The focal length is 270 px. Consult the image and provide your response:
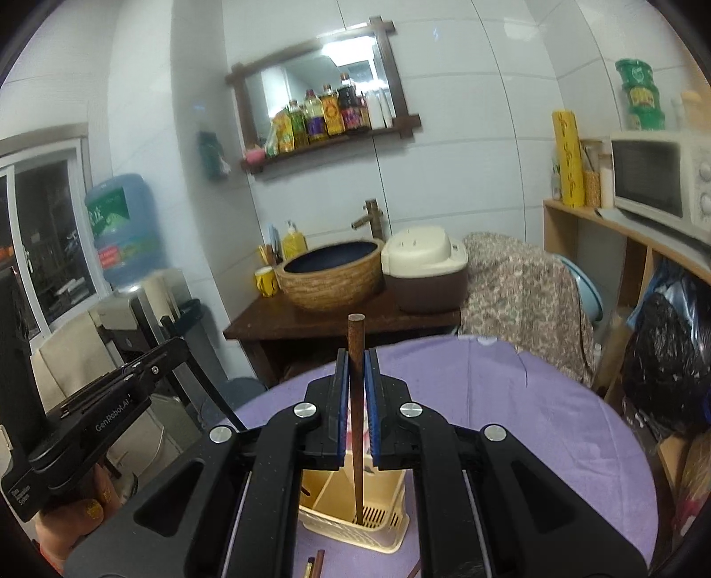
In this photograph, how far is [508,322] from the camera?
0.638 m

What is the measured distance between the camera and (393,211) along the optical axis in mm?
1081

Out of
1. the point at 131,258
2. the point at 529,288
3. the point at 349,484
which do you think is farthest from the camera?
the point at 131,258

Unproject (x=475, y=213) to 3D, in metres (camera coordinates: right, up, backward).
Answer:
(0.493, 0.303, -1.016)

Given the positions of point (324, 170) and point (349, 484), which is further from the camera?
point (324, 170)

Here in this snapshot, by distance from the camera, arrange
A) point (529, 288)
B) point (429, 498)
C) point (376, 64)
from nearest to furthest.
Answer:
point (429, 498), point (529, 288), point (376, 64)

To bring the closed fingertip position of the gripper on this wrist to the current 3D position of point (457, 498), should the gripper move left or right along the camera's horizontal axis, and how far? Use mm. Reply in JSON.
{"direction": "right", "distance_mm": 21}

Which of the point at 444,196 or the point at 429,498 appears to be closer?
the point at 429,498

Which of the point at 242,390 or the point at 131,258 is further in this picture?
the point at 242,390

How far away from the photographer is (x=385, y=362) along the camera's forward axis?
0.538 meters

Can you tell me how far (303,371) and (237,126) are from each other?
1.135m

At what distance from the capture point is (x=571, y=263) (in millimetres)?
764

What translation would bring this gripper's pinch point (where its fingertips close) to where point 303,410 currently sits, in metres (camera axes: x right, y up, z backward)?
(-0.017, -0.002, 0.052)

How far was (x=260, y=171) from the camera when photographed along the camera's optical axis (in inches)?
43.26

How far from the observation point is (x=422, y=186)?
1.016m

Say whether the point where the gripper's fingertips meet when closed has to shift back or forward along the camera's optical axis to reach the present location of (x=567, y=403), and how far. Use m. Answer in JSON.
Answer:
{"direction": "forward", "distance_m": 0.188}

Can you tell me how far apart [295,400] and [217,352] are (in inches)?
27.97

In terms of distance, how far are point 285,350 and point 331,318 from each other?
14.73 inches

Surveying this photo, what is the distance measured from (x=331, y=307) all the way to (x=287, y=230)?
53.5 centimetres

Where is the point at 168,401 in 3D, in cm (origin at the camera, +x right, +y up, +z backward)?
(-73.1, -44.7, -81.2)

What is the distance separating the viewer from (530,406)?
0.346 metres

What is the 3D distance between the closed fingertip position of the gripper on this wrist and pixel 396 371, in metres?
0.416

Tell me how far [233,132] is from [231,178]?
0.236 metres

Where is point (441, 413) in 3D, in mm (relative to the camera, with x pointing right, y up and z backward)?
(142, -206, -398)

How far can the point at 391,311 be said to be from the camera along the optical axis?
2.539 ft

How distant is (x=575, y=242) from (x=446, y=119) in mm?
789

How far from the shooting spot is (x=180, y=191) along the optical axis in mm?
764
